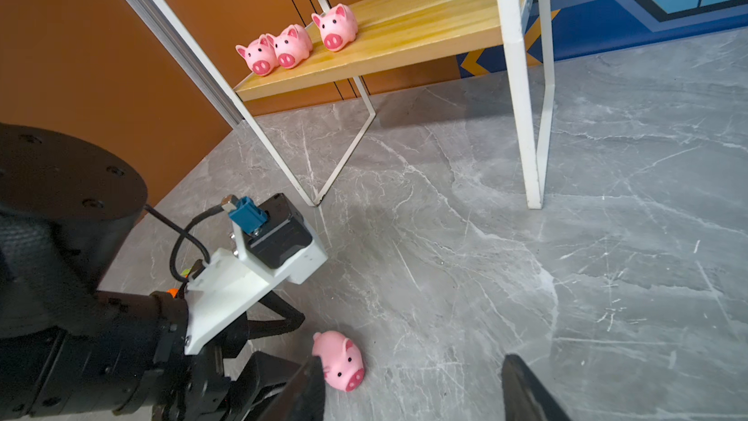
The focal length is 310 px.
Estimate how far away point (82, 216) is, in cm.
11.6
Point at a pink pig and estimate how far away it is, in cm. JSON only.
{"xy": [340, 356], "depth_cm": 23.4}
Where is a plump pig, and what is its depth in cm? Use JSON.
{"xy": [292, 45], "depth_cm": 28.4}
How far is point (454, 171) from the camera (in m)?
0.365
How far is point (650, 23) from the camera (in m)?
0.412
